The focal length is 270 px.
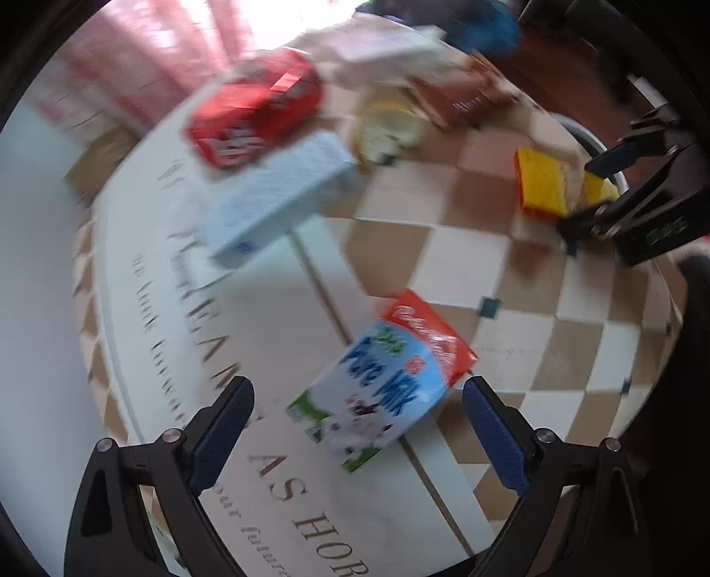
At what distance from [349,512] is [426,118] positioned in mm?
286

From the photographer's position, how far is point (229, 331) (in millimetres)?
167

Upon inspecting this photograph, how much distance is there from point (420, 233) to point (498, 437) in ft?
0.398

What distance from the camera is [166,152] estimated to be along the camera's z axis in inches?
8.35

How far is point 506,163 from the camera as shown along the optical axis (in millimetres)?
157

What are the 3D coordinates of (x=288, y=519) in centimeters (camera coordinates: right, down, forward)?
(-4.8, 15.6, 14.3)

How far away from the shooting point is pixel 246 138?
18.0 cm

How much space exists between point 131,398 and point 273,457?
0.156 m

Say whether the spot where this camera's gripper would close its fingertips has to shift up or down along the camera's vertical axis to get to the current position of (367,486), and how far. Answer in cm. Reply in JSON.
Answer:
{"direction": "down", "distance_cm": 8.1}

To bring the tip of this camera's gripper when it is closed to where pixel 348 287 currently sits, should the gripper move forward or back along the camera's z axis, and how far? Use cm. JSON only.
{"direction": "forward", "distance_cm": 2.9}

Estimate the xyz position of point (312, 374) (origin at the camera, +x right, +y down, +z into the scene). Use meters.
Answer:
(-0.026, 0.044, 0.156)

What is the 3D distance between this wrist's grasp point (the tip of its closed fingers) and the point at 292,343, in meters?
0.049

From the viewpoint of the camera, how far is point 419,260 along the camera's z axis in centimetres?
15.6

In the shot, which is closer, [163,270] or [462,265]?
[462,265]

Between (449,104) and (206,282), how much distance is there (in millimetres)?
234

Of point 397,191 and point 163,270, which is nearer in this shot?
point 397,191

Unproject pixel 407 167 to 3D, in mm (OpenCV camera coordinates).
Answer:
(34, -90, 165)

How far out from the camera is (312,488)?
145 mm

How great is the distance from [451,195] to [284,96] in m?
0.153

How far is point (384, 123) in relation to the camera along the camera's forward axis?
17.3cm

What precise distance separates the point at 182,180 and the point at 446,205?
22.9 centimetres

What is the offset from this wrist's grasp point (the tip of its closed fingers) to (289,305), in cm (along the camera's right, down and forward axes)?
(-4.1, -3.2, 3.3)

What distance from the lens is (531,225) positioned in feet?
0.486

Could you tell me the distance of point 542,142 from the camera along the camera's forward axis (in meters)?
0.155
